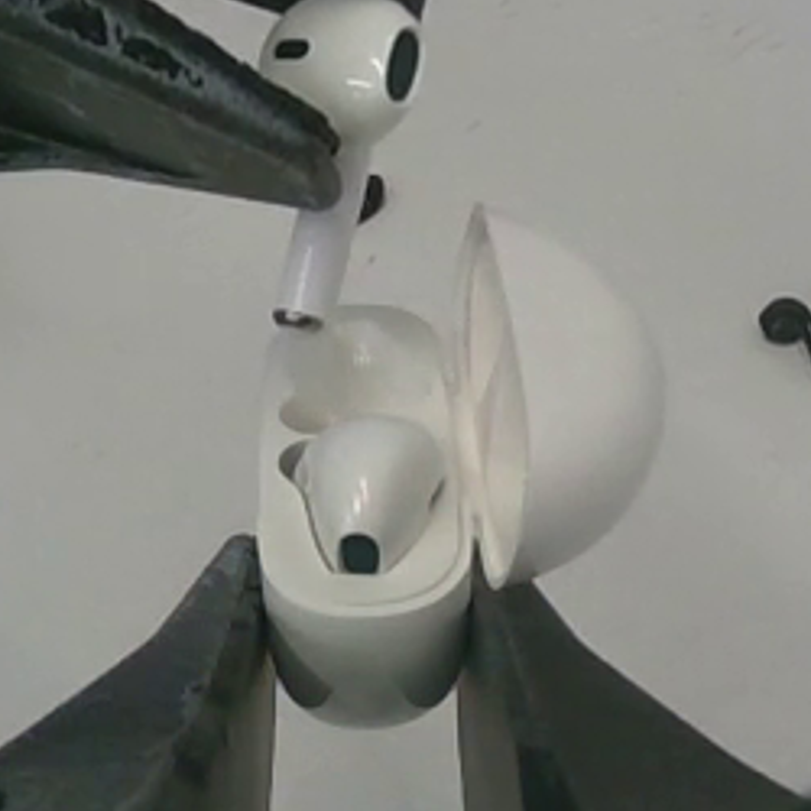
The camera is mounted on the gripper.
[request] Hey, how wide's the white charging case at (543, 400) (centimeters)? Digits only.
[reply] 4.4
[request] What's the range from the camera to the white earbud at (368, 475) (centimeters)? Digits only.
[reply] 11.7
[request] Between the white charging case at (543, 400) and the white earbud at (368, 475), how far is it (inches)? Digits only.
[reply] 0.7
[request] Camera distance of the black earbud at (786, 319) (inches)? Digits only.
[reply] 16.8
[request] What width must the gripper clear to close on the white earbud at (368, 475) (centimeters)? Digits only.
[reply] 1.3
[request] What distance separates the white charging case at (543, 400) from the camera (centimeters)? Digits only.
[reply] 11.1
